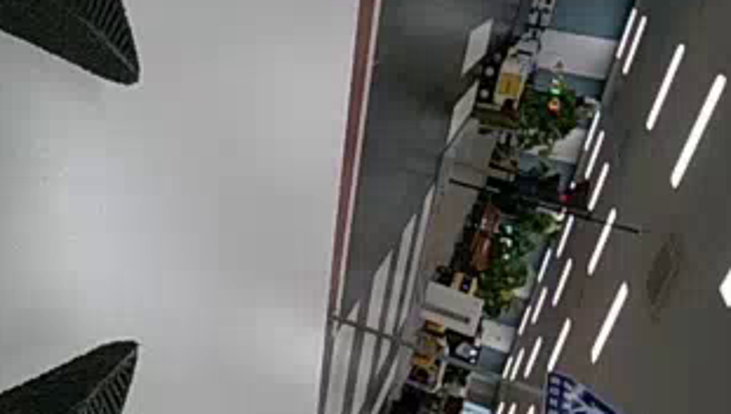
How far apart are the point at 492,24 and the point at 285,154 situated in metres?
7.40

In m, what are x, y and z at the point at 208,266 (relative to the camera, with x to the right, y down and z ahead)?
(-0.105, 0.040, 0.334)

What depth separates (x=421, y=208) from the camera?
5.93 meters

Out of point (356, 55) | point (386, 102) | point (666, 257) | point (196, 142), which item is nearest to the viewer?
point (196, 142)

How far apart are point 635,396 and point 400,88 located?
12.510 ft

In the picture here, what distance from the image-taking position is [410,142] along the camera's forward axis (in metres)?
4.54

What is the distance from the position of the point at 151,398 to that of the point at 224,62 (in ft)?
0.69

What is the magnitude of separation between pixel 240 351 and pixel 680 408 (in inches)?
182.77

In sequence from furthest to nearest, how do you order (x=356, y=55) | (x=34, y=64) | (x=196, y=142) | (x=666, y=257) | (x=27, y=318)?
(x=666, y=257), (x=356, y=55), (x=196, y=142), (x=27, y=318), (x=34, y=64)

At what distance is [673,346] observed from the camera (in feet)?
14.71

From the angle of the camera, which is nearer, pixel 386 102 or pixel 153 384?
pixel 153 384

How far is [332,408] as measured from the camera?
14.573ft

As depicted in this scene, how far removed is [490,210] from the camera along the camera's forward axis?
10.70 metres

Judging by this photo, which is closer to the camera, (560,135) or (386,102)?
(386,102)

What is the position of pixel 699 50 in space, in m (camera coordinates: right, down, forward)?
(4.111, -1.932, 6.455)

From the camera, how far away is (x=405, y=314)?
22.470 feet

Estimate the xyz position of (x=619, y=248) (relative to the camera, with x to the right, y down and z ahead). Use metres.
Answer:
(3.478, 0.567, 7.137)

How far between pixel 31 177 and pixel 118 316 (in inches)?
3.90

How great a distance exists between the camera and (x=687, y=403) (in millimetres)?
3944

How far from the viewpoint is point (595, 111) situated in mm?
10485

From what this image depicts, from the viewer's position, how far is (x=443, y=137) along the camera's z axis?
19.787 ft

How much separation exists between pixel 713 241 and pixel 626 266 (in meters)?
2.27

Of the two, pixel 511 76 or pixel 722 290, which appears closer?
pixel 722 290
